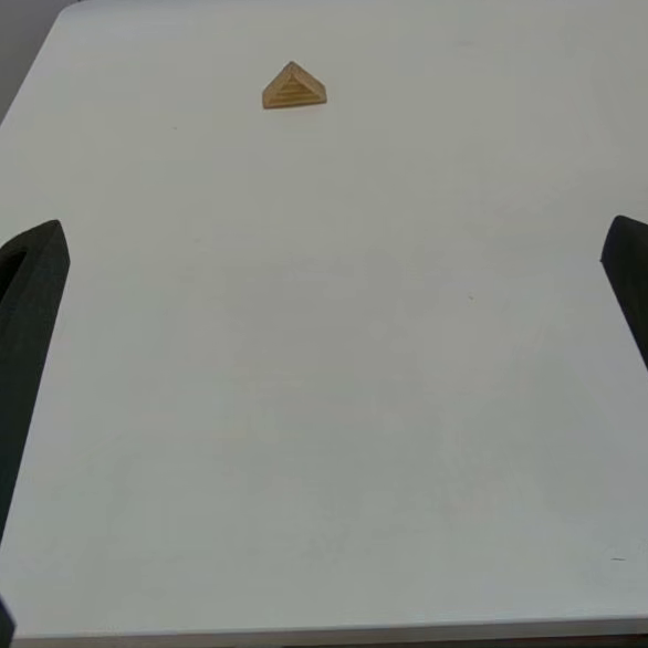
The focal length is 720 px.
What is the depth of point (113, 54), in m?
0.613
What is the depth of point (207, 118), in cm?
52.9
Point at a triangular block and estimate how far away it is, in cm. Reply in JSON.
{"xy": [293, 86], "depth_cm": 52.3}
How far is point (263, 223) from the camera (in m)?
0.440
